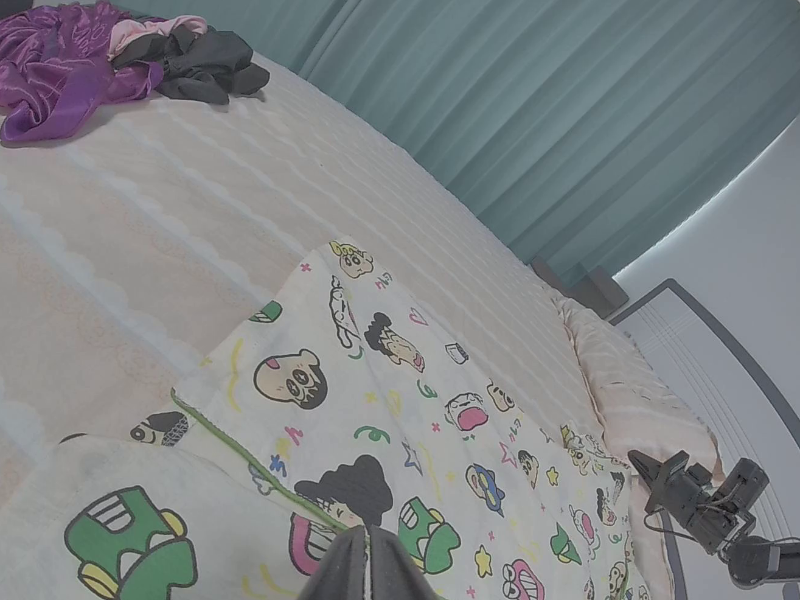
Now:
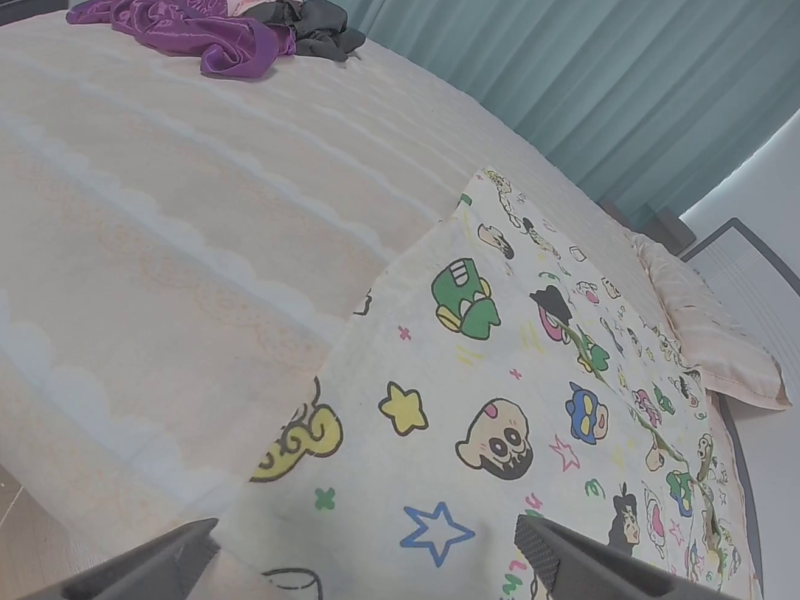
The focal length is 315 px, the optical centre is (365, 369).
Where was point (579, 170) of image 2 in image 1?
[516, 227]
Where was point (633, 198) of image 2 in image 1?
[566, 257]
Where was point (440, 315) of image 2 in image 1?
[75, 581]
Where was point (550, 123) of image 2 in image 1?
[485, 178]
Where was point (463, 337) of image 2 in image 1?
out of view
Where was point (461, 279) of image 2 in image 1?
[122, 517]
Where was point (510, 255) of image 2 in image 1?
[314, 400]
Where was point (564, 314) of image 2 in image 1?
[381, 497]
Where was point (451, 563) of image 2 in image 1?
out of view
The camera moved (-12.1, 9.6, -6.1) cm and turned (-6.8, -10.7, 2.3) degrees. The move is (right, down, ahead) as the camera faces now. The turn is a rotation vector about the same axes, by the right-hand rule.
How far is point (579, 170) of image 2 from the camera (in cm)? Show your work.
In image 1: (516, 227)
Lens distortion: too large to triangulate
Estimated depth ~ 116.5 cm
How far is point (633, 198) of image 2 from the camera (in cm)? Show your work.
In image 1: (566, 257)
Lens distortion: too large to triangulate
Estimated depth ~ 116.2 cm
